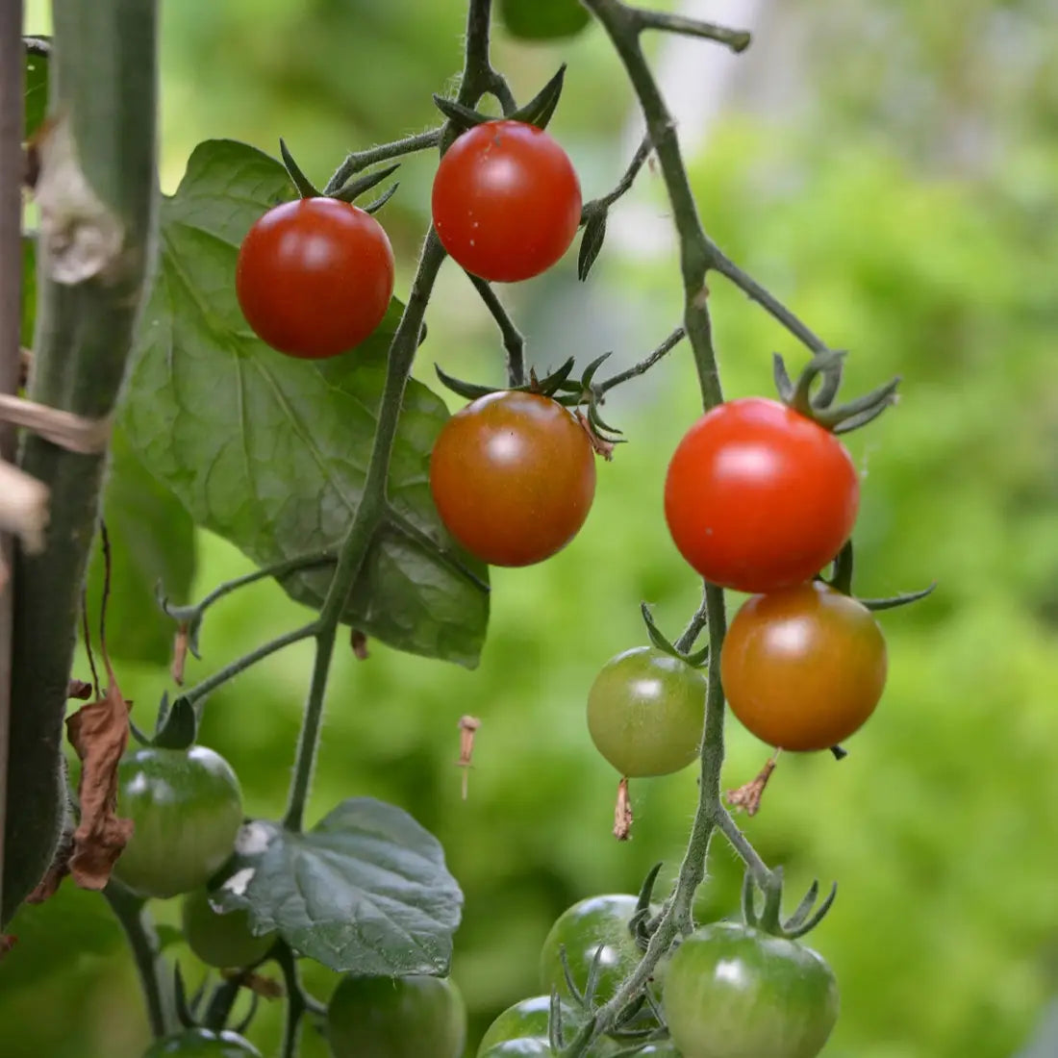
Query: Say the depth of the cherry tomato seen at 760,496.
Result: About 274 millimeters.
Query: Distance of the dark green leaf seen at 285,424 from camera < 200 millimeters?
Result: no
Query: Estimate the real-world distance between the cherry tomato seen at 760,496 and the withered leaf seen at 98,787.
Result: Close to 103 millimeters.
Query: please estimate depth for the yellow-orange tomato seen at 512,477
Result: I'd estimate 319 millimeters.
Query: I need to know if pixel 188,407 is closer than 200 millimeters to the camera.
Result: no
Query: How far is the green unripe tomato seen at 176,818 from where the picture was taken?
Result: Roughly 336 millimeters from the viewpoint.
Query: Give the depth of the withered leaf seen at 98,787 relative to the camera.
Result: The withered leaf seen at 98,787 sits about 301 millimeters away.
Query: What's the distance from my viewpoint to pixel 717,449?
Result: Roughly 278 millimeters.
